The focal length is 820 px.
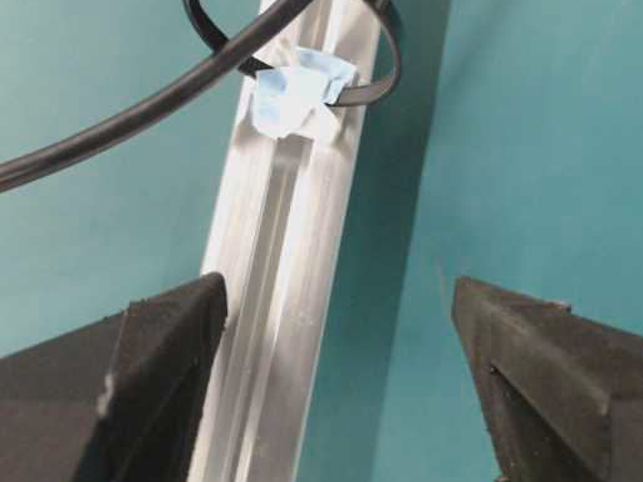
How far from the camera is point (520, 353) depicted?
0.119m

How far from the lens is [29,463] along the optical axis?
0.253ft

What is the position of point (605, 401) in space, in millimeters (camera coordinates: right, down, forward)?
(32, 18, 93)

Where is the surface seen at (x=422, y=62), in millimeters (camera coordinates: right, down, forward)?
(28, -49, 226)

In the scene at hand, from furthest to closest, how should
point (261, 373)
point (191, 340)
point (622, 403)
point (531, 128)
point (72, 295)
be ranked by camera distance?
point (531, 128)
point (72, 295)
point (261, 373)
point (191, 340)
point (622, 403)

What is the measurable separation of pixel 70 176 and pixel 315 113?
67mm

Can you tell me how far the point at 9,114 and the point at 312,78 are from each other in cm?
8.1

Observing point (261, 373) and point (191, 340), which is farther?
point (261, 373)

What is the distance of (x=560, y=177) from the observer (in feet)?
0.734

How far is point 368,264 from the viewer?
0.212 meters

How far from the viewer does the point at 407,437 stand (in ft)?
0.669

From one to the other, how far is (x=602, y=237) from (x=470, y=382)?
0.178 ft

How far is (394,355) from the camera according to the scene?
0.208 m

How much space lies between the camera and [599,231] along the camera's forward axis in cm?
22.2

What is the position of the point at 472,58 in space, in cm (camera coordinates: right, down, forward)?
(4.2, -5.1, 22.8)

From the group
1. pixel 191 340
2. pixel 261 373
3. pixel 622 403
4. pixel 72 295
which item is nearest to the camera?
pixel 622 403

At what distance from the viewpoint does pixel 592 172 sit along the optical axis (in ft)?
0.738

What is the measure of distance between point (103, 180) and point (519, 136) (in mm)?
112

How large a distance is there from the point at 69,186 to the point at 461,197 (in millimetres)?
102

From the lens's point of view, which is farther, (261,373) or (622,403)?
(261,373)

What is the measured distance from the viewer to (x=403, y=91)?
0.733 ft

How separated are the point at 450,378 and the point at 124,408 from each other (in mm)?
129
